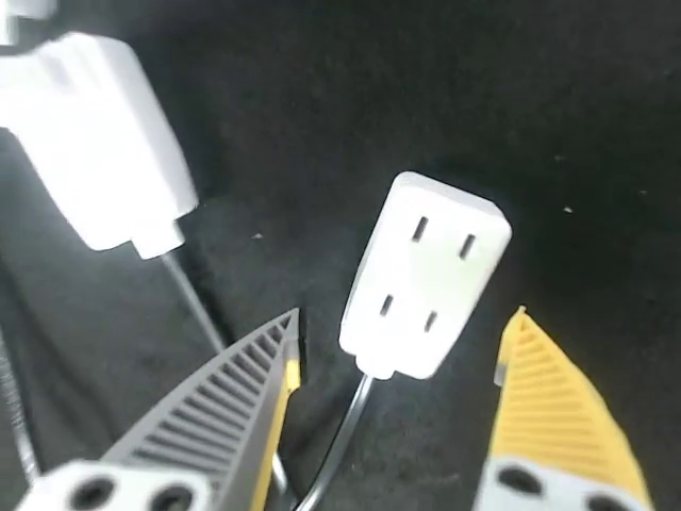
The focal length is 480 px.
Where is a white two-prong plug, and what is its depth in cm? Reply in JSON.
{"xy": [438, 242], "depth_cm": 11.9}
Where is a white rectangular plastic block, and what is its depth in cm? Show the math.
Location: (81, 109)
Edges: (39, 176), (163, 115)
Apparent size = sqrt((163 - 39)**2 + (176 - 115)**2) = 138 px
Real size ~ 3.6 cm
Depth = focal length * real size / apparent size = 480 * 3.6 / 138 = 12.5 cm
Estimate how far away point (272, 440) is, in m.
0.101
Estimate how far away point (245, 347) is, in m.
0.110
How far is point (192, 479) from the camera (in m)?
0.072
